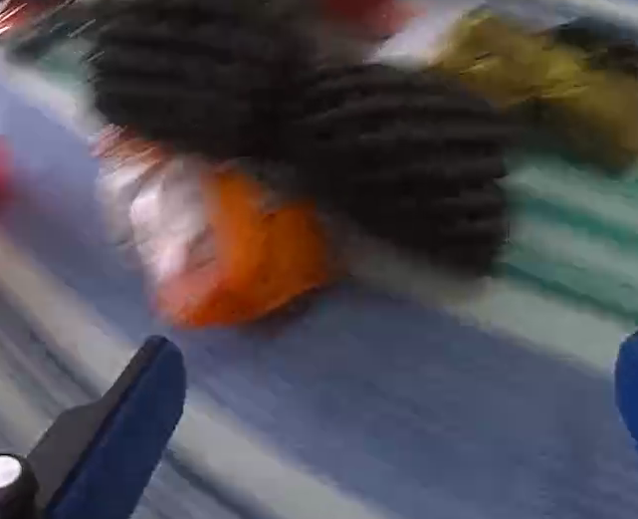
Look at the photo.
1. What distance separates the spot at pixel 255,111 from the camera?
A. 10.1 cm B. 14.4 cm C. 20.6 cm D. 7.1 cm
B
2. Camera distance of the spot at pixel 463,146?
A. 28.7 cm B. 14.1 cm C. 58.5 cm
B
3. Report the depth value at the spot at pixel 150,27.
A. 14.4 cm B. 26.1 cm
A
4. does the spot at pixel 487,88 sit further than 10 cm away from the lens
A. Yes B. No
A
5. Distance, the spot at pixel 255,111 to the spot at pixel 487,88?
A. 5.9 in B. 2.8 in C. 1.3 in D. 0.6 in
B
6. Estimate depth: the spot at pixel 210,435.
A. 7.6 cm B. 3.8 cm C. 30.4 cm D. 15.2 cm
D
